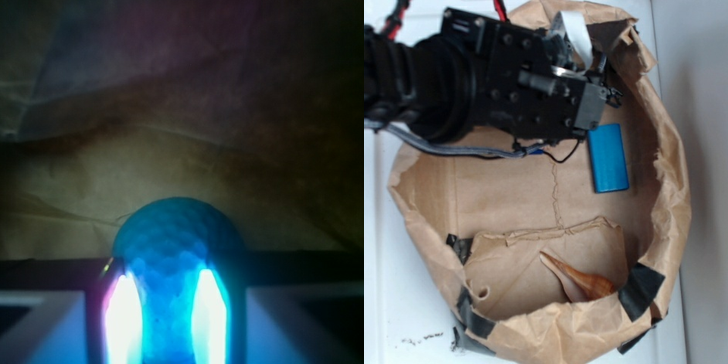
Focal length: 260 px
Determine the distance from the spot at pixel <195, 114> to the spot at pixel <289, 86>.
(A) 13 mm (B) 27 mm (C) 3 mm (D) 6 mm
(B)
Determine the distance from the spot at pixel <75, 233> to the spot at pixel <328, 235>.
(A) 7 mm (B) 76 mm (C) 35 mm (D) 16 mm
(B)
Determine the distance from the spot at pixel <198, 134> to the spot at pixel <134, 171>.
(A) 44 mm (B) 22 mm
(B)
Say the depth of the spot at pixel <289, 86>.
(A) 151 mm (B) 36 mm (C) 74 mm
(C)
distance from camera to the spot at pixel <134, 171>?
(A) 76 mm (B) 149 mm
(A)
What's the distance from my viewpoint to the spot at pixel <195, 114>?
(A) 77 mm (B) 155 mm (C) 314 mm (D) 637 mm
(A)
